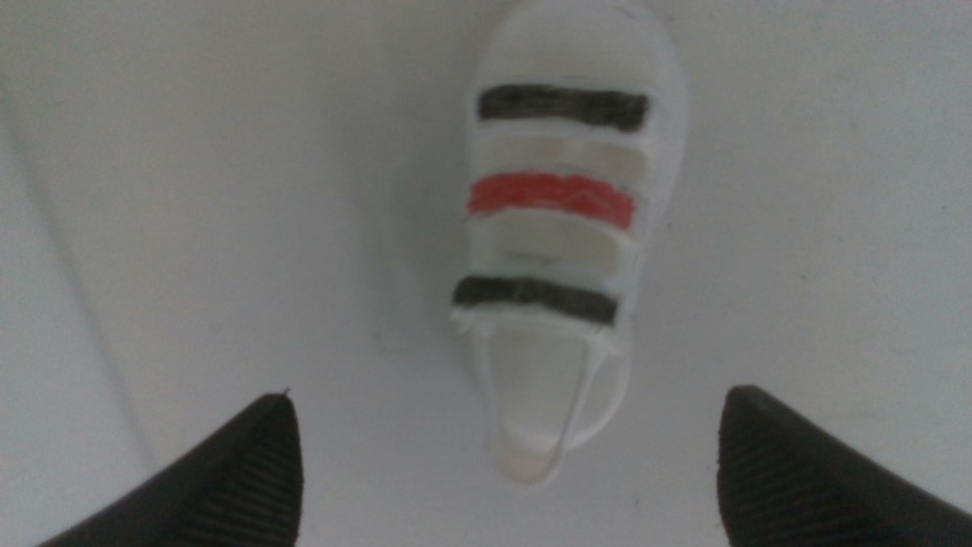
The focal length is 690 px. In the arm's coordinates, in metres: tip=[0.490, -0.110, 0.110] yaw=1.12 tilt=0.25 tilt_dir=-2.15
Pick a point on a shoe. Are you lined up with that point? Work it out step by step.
Shoe: at (555, 228)
Going straight down, the gripper lands at: (550, 343)
Error right in the picture ≈ 0.000 m
Error up in the picture ≈ 0.027 m
Picture right, in the arm's axes = (cos(yaw), sin(yaw)) = (cos(1.12), sin(1.12)) = (0.436, 0.900)
Picture up, in the arm's axes = (-sin(yaw), cos(yaw)) = (-0.900, 0.436)
Move = error right · picture right + error up · picture up = 0.000 · (0.436, 0.900) + 0.027 · (-0.900, 0.436) = (-0.024, 0.012) m
Target = tip + move = (0.490, -0.110) + (-0.024, 0.012) = (0.466, -0.098) m
Length of the move = √((-0.024)² + 0.012²) = 0.027 m
Lined up (within 0.02 m)? 0.027 ≥ 0.02, so no
